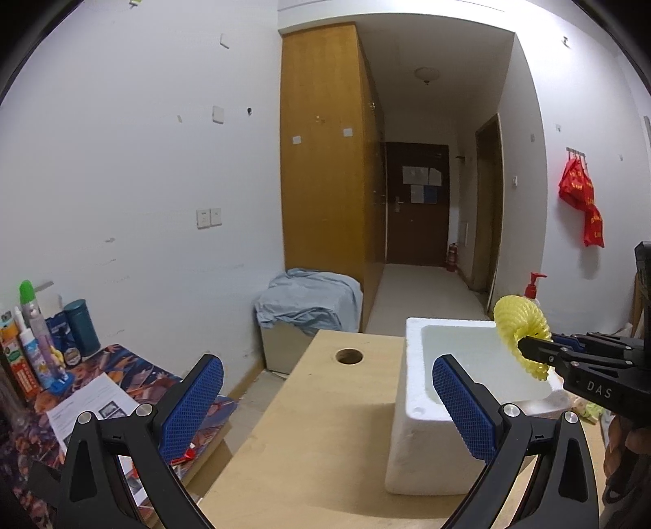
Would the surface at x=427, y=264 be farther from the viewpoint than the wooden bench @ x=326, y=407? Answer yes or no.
yes

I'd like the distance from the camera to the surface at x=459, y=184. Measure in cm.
336.4 centimetres

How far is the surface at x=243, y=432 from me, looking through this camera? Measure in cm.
107.3 centimetres

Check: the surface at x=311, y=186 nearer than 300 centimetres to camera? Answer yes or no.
yes

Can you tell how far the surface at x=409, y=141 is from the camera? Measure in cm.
343.9 centimetres

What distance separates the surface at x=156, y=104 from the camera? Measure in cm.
60.0 centimetres

